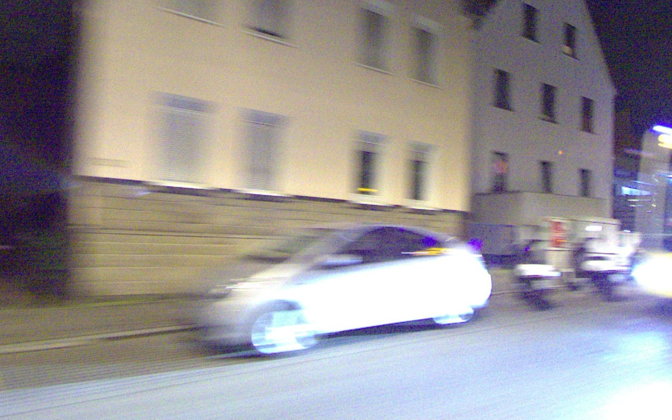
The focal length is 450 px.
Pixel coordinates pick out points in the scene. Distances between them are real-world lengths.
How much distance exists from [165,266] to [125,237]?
33.3 inches

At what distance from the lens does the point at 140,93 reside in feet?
25.4

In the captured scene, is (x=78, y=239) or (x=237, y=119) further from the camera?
(x=237, y=119)

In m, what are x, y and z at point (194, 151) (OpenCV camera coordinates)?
(-2.72, -1.09, 8.52)

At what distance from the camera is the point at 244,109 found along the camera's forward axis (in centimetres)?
916

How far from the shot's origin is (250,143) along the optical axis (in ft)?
30.2

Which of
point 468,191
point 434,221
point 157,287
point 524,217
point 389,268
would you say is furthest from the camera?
point 468,191

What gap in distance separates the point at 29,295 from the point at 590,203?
17936 millimetres

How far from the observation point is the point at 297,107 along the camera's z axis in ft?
31.2

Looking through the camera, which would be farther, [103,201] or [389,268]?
[103,201]

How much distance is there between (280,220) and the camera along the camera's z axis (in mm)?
9393

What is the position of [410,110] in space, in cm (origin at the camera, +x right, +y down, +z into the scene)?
(185, -239, 1139)

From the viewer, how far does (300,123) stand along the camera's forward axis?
31.3 feet

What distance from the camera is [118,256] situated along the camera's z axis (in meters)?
7.54

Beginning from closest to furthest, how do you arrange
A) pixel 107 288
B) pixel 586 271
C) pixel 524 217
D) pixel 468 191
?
pixel 107 288 → pixel 586 271 → pixel 524 217 → pixel 468 191

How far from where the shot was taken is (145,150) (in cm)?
777

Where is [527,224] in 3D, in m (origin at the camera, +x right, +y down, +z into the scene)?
(5.81, 0.41, 14.08)

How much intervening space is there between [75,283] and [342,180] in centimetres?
564

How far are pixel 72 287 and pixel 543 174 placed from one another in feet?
59.3

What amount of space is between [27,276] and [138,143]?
4.63 m

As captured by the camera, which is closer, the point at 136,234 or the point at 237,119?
the point at 136,234

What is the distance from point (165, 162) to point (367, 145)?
189 inches

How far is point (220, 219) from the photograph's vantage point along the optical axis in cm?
859
